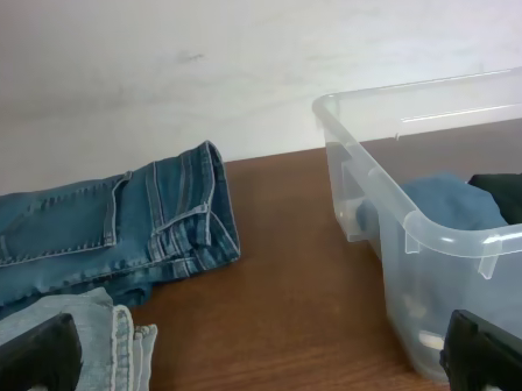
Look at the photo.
> Q: how far are the fingertips from the container at 474,240?
13.1 cm.
